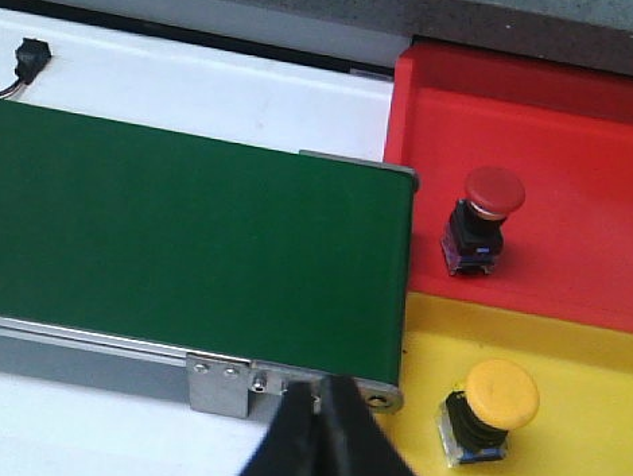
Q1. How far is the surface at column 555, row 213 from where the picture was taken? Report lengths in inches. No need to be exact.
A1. About 20in from the camera.

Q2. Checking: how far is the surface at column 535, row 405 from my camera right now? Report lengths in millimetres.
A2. Estimated at 332mm.

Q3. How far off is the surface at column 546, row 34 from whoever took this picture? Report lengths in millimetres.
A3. It's about 515mm away.

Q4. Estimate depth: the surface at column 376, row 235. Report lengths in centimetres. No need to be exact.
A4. Close to 39cm.

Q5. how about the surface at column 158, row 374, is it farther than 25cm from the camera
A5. Yes

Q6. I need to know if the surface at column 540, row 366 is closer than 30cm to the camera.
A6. No

